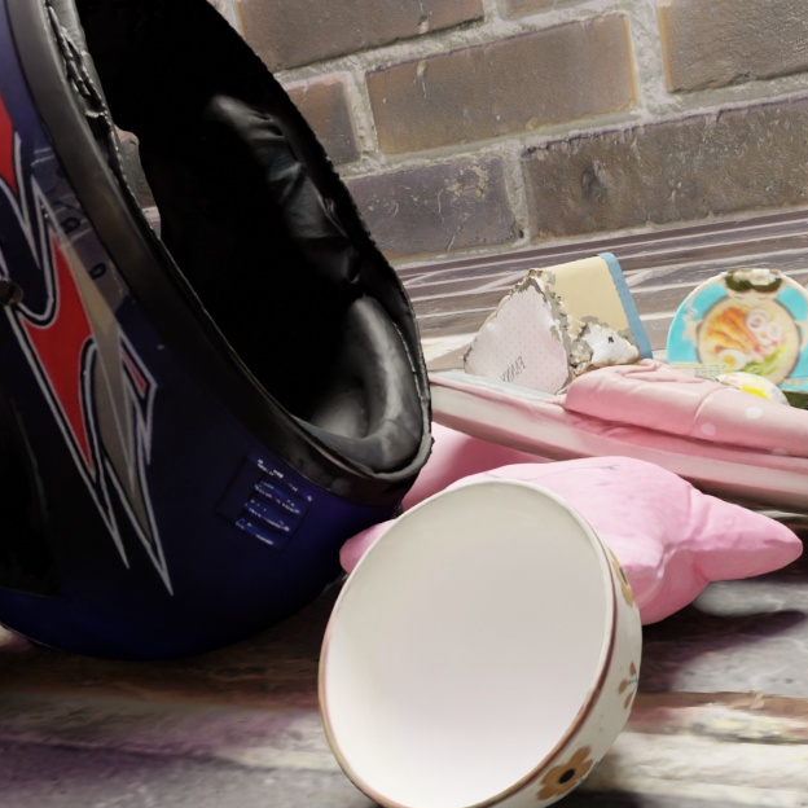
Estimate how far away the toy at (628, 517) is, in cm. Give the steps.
Endpoints: (341, 563), (802, 546)
Actual size ≈ 20.6 cm
Apparent size = √((802 - 341)² + (563 - 546)²) = 461 px
Focal length ≈ 1190 px
Distance from the camera = focal length · actual size / apparent size = 1190 · 20.6 / 461 = 53.2 cm
